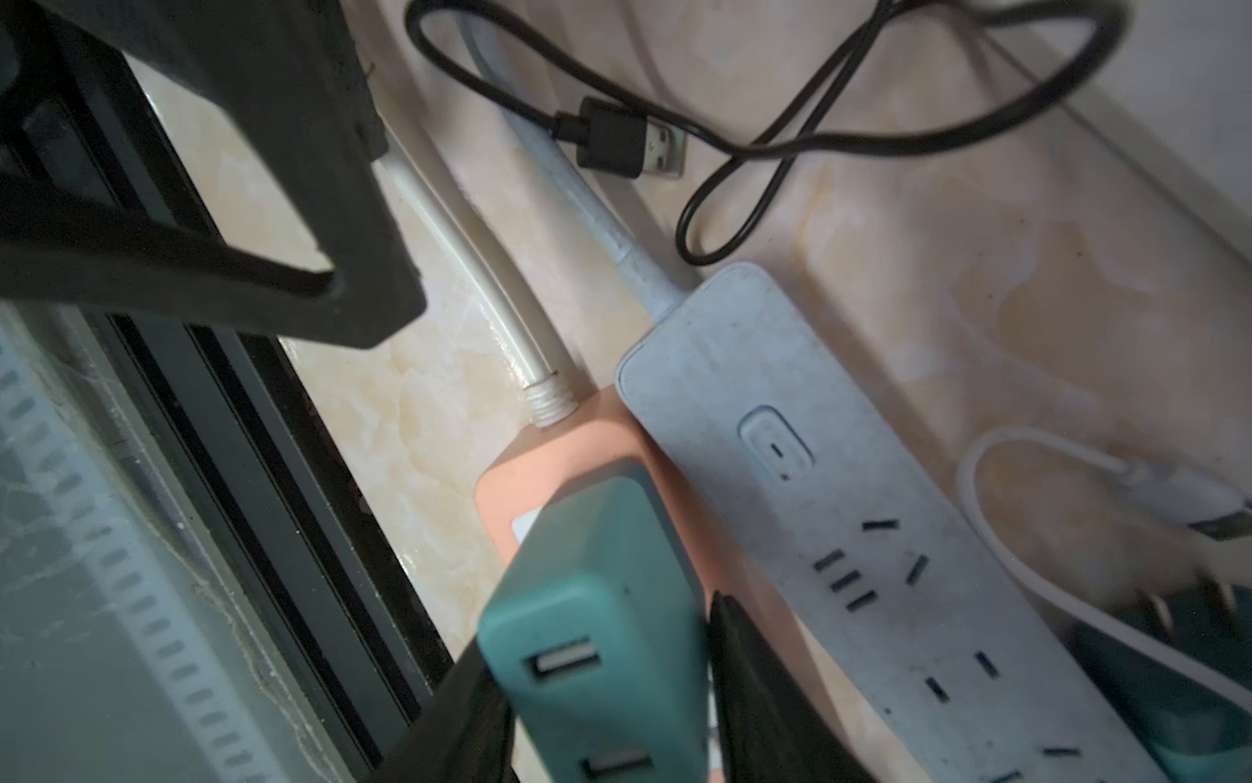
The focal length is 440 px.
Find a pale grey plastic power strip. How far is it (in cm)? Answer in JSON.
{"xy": [732, 382], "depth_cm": 10.4}
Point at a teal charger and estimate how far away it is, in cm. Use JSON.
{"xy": [593, 643], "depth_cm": 6.8}
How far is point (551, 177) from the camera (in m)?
0.121
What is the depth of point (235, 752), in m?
0.194
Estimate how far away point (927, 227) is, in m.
0.114
